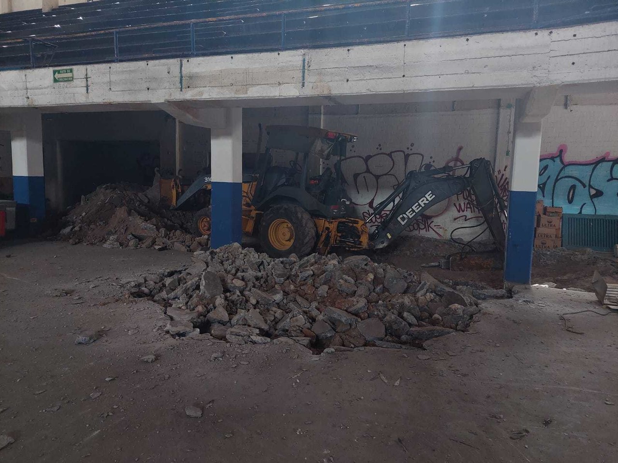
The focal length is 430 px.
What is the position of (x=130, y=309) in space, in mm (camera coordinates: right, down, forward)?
(-2319, 1017, 5617)

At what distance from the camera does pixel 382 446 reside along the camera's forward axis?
298cm

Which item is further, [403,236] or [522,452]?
[403,236]

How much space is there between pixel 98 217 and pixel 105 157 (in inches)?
261

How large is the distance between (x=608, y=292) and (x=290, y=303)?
437 centimetres

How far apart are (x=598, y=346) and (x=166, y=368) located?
453 cm

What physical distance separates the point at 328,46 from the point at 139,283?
480 centimetres

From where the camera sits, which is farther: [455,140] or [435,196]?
[455,140]

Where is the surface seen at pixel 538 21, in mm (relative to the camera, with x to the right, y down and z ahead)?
(3258, -2990, 6160)

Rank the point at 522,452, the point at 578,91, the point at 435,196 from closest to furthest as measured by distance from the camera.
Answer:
the point at 522,452
the point at 578,91
the point at 435,196

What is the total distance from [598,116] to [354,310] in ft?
28.9

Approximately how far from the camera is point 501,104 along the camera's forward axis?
34.8ft

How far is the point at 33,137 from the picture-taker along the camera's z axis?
36.1 feet

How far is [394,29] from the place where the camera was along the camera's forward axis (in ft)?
24.9

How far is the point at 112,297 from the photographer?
6129 mm

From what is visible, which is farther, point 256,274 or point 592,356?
point 256,274

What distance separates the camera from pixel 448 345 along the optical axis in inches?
184

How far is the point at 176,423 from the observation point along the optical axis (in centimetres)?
322

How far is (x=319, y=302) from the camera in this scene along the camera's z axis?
561cm

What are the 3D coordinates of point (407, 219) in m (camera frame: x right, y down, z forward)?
(2.01, -0.25, 8.86)

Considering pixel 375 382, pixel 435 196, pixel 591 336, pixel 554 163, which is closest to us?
pixel 375 382

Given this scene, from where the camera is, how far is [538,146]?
270 inches

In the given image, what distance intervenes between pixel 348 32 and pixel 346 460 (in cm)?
705
